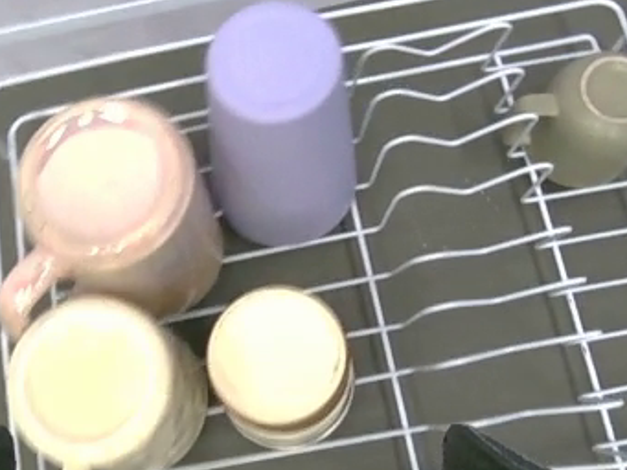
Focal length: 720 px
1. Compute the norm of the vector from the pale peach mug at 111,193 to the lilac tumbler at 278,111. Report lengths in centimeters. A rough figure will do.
about 8 centimeters
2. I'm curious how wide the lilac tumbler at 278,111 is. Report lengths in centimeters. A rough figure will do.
about 7 centimeters
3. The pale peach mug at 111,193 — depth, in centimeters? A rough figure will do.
about 32 centimeters
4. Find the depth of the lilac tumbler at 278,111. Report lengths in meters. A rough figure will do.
about 0.31 meters
